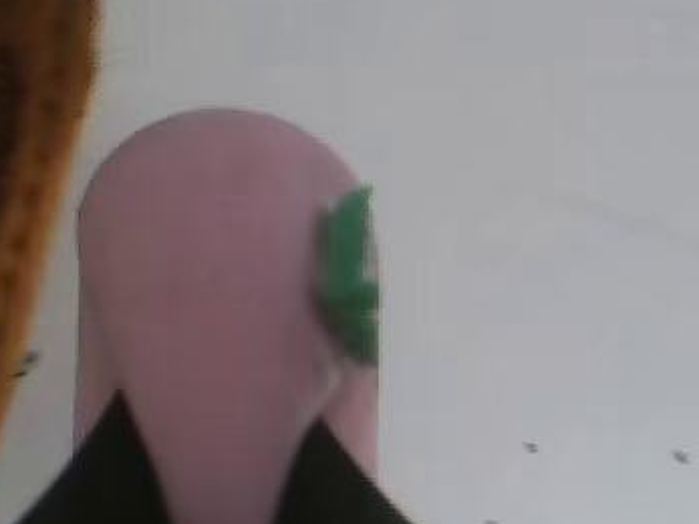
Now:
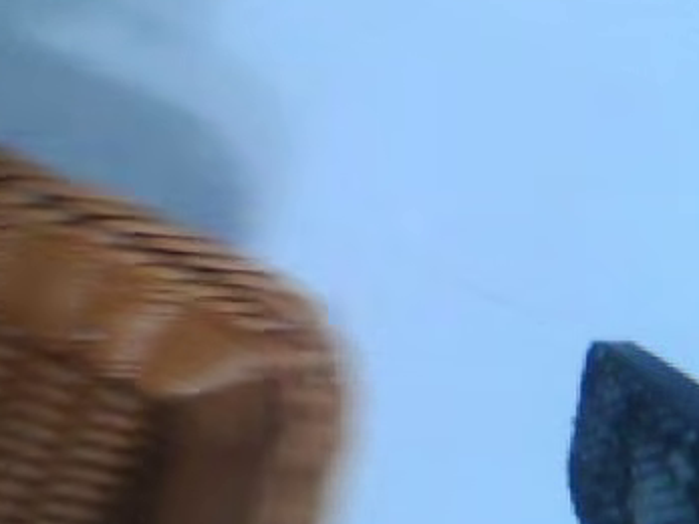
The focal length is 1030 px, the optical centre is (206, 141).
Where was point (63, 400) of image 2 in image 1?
out of view
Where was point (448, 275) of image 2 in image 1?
out of view
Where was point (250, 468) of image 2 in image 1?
[31, 55]
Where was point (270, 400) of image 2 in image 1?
out of view
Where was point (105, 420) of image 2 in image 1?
out of view
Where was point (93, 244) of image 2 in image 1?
out of view
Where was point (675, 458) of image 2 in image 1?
on the gripper
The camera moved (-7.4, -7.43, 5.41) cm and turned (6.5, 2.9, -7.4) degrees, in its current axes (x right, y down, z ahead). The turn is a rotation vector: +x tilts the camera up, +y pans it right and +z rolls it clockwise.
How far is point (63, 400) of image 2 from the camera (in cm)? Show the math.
Same point in image 1: out of view, so can't triangulate
Estimated depth: about 29.3 cm
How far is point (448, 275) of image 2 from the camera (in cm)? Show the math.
Same point in image 1: out of view, so can't triangulate
Estimated depth: about 30.7 cm
